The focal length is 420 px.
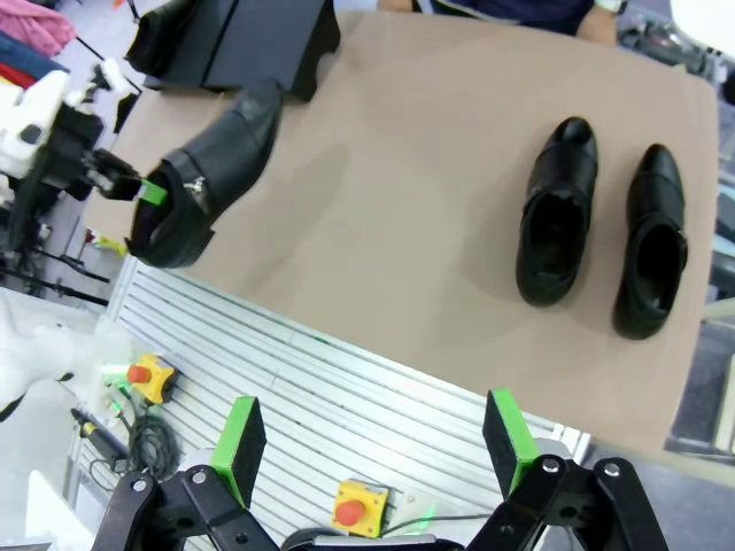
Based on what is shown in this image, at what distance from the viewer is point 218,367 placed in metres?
0.774

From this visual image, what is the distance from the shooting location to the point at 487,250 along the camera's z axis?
1.746 feet

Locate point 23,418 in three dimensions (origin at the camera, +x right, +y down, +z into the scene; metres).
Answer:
(-1.553, 0.605, 1.352)

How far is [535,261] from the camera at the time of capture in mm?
460

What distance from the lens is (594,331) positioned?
0.467 m

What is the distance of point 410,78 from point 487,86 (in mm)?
128

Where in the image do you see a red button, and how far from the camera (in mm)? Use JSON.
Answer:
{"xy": [347, 513], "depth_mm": 543}

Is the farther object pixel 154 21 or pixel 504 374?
pixel 154 21

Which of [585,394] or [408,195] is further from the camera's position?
[408,195]

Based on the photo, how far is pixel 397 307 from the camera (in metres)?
0.552

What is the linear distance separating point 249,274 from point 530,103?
1.657 feet

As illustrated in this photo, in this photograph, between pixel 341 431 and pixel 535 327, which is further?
pixel 341 431

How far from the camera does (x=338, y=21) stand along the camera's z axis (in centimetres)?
70.6

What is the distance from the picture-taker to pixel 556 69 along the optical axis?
555mm

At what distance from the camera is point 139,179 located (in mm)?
406

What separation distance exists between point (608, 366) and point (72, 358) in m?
0.918

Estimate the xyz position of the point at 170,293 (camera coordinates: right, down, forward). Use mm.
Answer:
(-435, 19, 857)

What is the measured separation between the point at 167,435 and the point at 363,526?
1.514 feet
